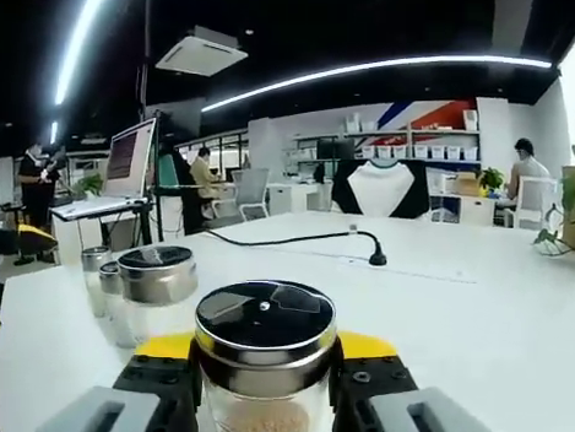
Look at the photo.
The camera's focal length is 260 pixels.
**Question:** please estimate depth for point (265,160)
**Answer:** 579 centimetres

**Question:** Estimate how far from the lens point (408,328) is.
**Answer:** 26 centimetres

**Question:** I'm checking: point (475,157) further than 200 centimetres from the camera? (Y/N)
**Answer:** Y

